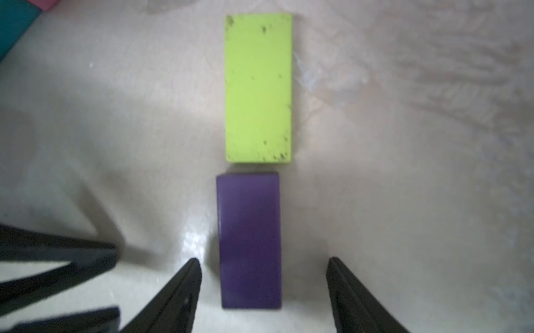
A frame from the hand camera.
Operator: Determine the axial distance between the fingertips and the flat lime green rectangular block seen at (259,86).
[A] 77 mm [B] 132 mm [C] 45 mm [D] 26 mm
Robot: [D] 26 mm
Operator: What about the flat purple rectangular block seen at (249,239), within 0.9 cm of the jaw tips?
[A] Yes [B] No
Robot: [B] No
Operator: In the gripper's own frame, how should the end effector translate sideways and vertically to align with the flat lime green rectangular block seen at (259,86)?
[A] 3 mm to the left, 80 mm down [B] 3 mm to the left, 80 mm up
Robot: [B] 3 mm to the left, 80 mm up
